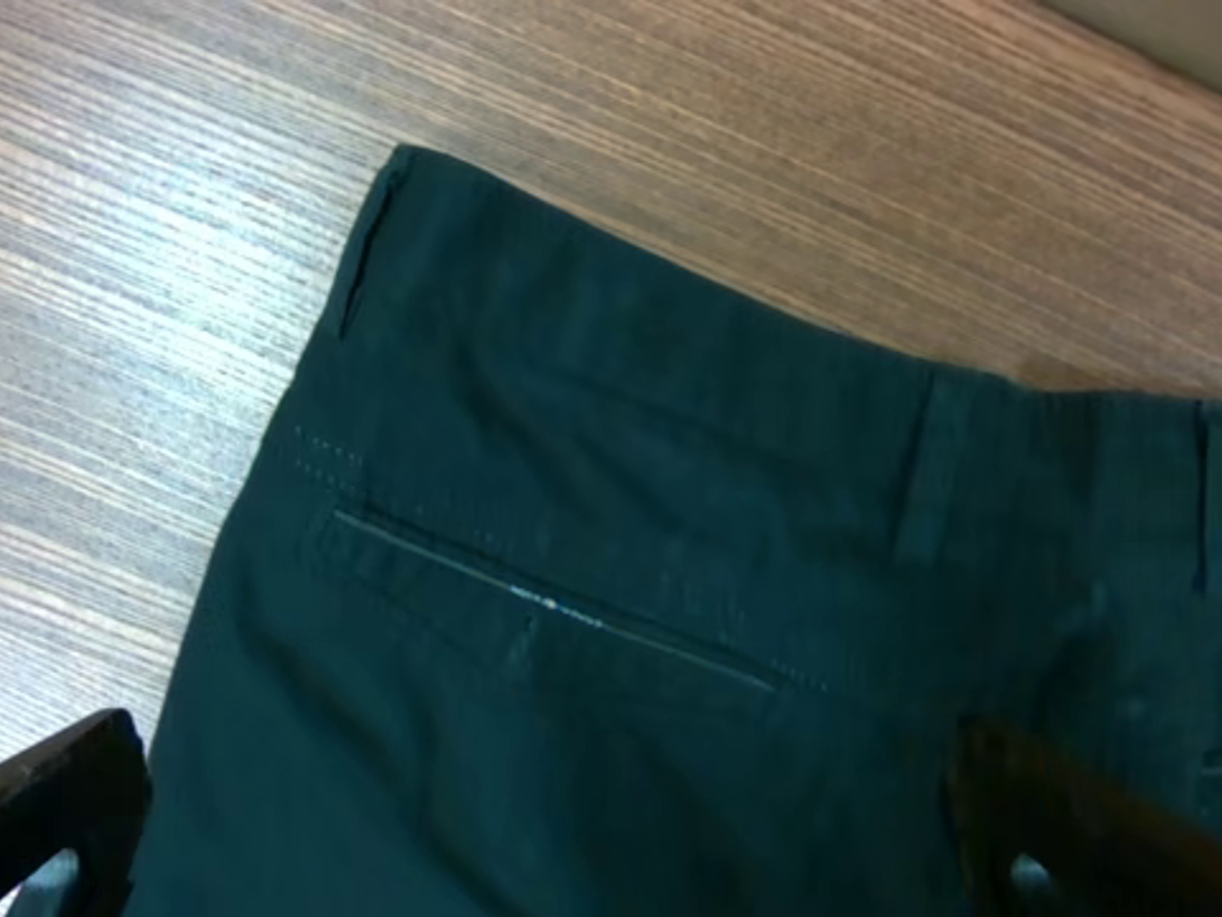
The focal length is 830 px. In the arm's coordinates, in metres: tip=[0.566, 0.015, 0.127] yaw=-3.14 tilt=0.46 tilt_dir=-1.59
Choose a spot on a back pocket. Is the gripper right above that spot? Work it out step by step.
Back pocket: pixel (576, 635)
Going straight down, the gripper lands at: (542, 588)
Gap right in the image ≈ 0.009 m
Gap up in the image ≈ -0.013 m
Image right, in the arm's axes = (cos(yaw), sin(yaw)) = (cos(-3.14), sin(-3.14)) = (-1.000, -0.002)
Image up, in the arm's axes = (-sin(yaw), cos(yaw)) = (0.002, -1.000)
Move = gap right × image right + gap up × image up = 0.009 × (-1.000, -0.002) + (-0.013) × (0.002, -1.000) = (-0.009, 0.013) m
Goal = tip + move = (0.566, 0.015) + (-0.009, 0.013) = (0.557, 0.028) m
Distance to move = √((-0.009)² + 0.013²) = 0.016 m
Lined up (within 0.02 m)? 0.016 < 0.02, so yes
